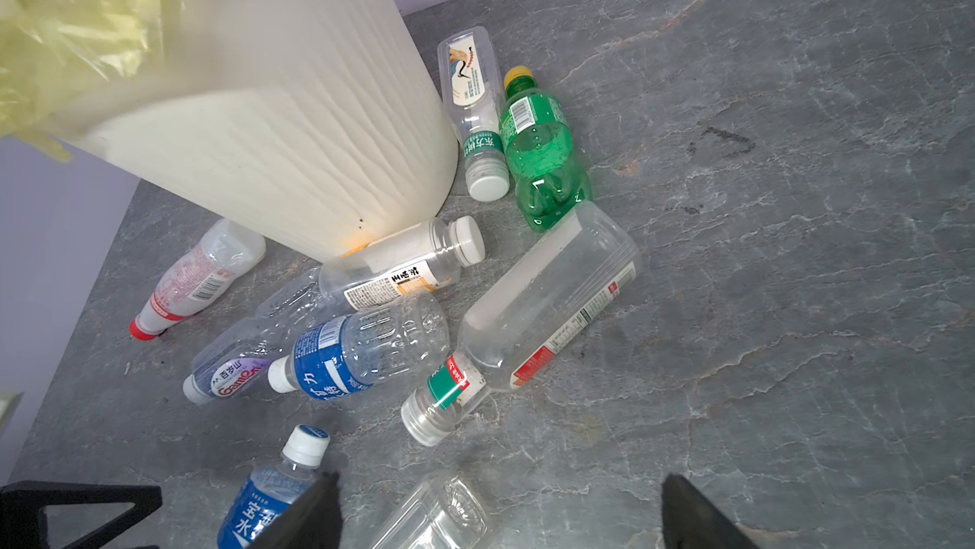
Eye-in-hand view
the crane-label bottle at (471, 108) camera range: 13.8 inches
L/R of the crane-label bottle at (471, 108) w.r.t. gripper: left
